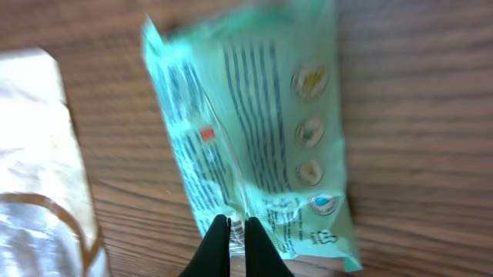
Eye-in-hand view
Input: would 2 inches of forward travel leave the gripper short of the green packet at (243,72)
(yes/no)
Output: no
Input: Determine the lateral and vertical displacement of the end effector required to align it with the green packet in the gripper's frame.
Output: left: 0.0 inches and up: 2.0 inches
